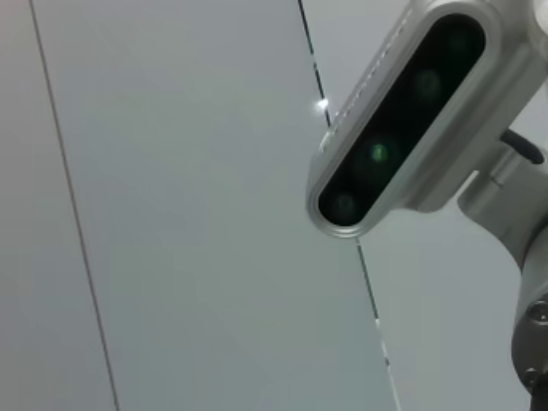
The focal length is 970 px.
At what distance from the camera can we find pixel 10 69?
657 millimetres

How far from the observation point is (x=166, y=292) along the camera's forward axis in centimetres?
72.3

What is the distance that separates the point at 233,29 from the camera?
36.16 inches

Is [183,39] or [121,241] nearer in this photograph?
[121,241]

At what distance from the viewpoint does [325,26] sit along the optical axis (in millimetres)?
1036

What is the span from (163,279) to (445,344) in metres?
0.34

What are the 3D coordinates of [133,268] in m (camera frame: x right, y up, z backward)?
(-0.102, -0.046, -0.699)

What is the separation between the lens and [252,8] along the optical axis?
95.8cm

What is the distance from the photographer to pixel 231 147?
85.7cm

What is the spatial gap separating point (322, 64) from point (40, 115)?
1.423ft

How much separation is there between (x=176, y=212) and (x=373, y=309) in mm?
302

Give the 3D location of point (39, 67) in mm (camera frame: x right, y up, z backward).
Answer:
(-165, 98, -682)

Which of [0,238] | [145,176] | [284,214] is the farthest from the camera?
[284,214]

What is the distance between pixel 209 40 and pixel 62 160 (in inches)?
9.88

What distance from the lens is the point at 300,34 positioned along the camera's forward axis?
102.7 cm

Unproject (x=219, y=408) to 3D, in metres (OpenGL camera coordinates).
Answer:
(-0.041, -0.156, -0.735)

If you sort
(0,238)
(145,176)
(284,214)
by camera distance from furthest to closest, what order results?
(284,214) → (145,176) → (0,238)

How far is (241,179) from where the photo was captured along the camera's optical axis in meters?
0.85

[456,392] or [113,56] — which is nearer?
[113,56]

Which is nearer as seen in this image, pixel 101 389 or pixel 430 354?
pixel 101 389

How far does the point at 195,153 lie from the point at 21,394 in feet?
0.96

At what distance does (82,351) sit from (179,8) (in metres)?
0.35

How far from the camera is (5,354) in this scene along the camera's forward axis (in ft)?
1.89
